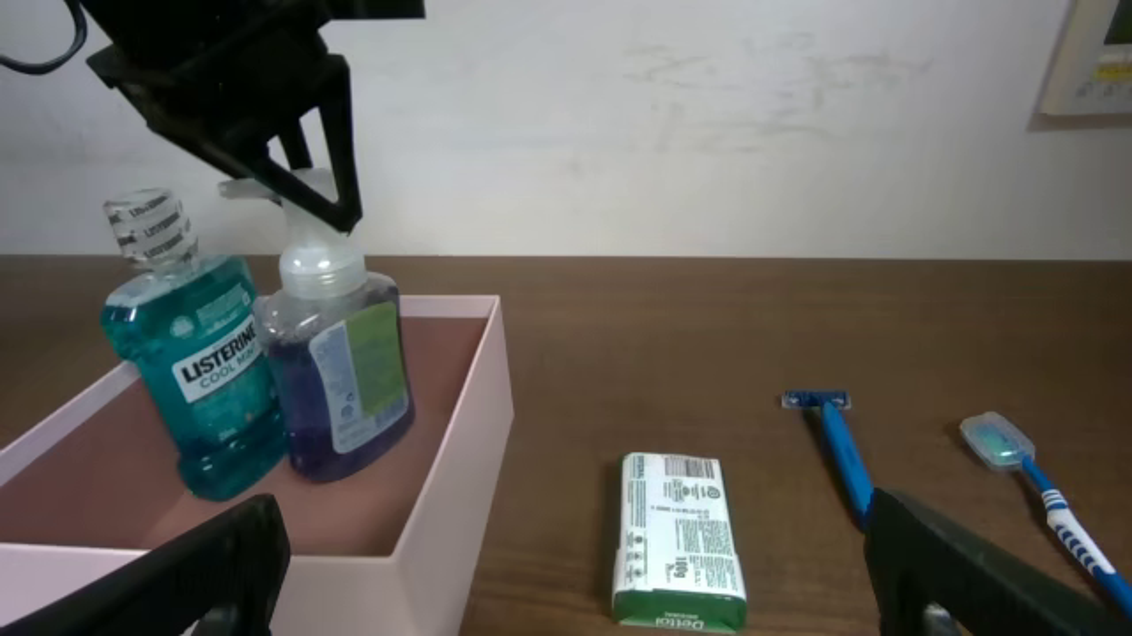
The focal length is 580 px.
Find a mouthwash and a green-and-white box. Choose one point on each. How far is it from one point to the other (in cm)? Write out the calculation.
Mouthwash: pixel (179, 324), depth ≈ 28.5 cm
Green-and-white box: pixel (678, 575), depth ≈ 24.7 cm
Difference across the image ≈ 26.5 cm
Depth difference = 28.5 - 24.7 = 3.8 cm
Total distance = √(difference across the image² + depth difference²) = √(26.5² + 3.8²) = 26.8 cm
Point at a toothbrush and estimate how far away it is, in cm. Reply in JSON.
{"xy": [1000, 444], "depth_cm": 32.7}
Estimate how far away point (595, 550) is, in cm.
29.5
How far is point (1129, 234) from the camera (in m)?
0.550
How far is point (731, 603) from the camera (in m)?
0.240
